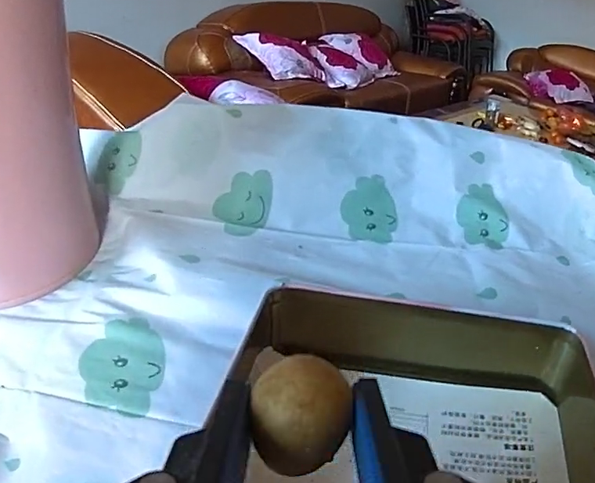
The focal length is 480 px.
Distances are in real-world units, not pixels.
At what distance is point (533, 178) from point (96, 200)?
1.190 ft

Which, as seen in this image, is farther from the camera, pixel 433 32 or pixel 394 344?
pixel 433 32

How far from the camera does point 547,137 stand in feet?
6.106

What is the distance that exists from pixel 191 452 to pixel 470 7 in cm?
472.1

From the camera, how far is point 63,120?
272 millimetres

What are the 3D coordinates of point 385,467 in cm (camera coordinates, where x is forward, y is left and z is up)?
(8.0, -1.6, -4.1)

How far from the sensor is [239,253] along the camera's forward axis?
31.5cm

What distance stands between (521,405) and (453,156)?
9.13 inches

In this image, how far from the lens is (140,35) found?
7.659 ft

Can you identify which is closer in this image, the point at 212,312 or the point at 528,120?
the point at 212,312

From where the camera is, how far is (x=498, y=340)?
20.5cm

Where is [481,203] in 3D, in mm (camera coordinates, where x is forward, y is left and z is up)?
(364, -147, 32)

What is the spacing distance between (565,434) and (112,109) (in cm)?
110.1

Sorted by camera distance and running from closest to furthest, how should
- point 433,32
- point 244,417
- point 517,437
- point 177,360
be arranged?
point 244,417 < point 517,437 < point 177,360 < point 433,32

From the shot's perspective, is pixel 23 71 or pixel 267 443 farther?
pixel 23 71

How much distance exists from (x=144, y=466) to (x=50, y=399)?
0.062 meters

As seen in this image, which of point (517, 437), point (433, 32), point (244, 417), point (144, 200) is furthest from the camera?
point (433, 32)

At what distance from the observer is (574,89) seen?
2.946 m

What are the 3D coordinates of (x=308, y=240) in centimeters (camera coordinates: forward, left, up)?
(34.3, -0.8, 0.1)

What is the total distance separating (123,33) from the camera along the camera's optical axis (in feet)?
7.375

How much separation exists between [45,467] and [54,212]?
164 mm

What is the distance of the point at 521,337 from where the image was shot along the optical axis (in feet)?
0.659

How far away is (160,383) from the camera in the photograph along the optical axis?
213mm
